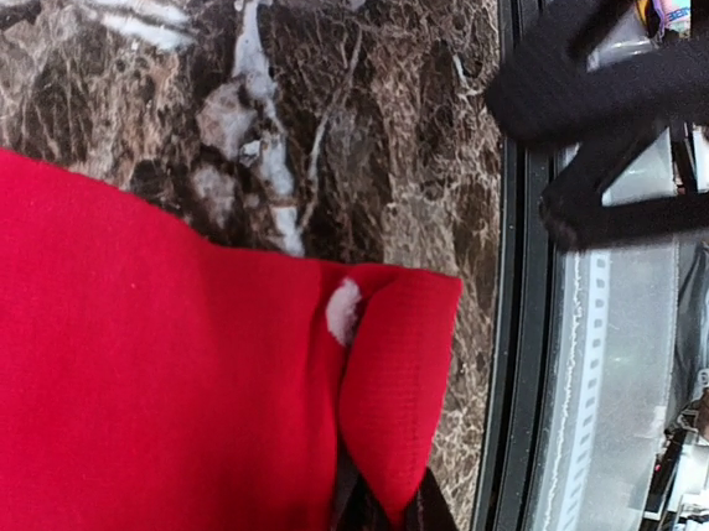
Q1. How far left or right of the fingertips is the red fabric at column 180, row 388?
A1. Left 3.4cm

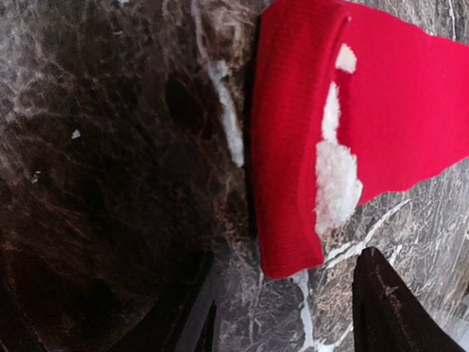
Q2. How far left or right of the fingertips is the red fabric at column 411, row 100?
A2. Right 5.7cm

